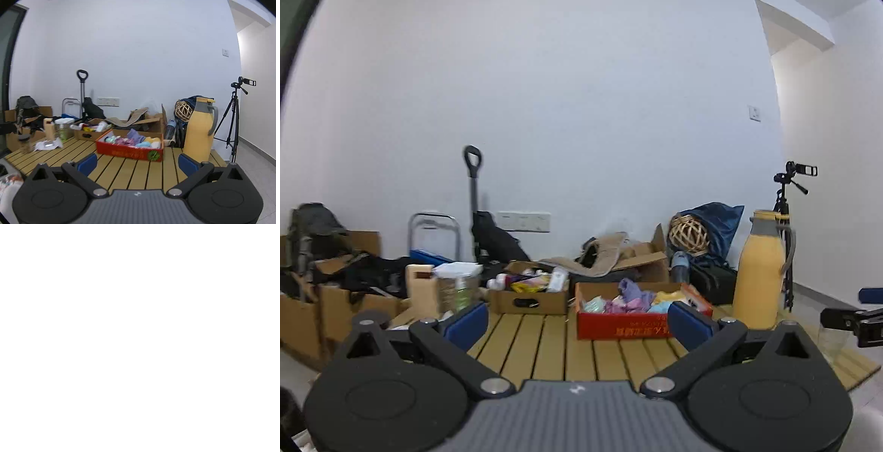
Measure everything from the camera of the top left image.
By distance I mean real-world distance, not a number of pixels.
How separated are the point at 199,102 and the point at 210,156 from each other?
0.323 metres

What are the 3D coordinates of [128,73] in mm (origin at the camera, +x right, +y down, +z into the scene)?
(-97, -513, 1240)

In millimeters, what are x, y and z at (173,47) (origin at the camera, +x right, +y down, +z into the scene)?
(365, -791, 1114)

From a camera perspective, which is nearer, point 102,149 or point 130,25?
point 102,149

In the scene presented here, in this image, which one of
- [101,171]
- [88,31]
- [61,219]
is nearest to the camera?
[61,219]

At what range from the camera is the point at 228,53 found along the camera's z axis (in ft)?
3.344

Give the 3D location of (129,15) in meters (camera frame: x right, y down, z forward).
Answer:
(-0.105, -1.249, 1.075)

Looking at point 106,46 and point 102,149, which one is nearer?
point 102,149

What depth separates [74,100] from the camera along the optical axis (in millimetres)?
1382

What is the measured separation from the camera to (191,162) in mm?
106

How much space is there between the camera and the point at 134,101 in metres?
1.296

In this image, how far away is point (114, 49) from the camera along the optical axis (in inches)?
47.00

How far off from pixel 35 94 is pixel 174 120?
76.20 inches

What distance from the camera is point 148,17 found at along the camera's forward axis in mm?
1059

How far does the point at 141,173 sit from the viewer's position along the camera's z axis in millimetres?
486

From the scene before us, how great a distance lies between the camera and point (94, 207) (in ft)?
0.146

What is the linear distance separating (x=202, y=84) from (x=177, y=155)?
88.5cm

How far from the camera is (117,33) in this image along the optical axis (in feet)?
3.764

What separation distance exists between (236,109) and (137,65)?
1040mm

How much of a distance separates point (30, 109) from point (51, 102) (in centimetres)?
31.6

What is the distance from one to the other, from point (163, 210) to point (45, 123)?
0.895 metres

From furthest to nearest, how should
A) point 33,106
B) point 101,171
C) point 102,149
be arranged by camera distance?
point 33,106, point 102,149, point 101,171

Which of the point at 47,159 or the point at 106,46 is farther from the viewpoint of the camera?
the point at 106,46
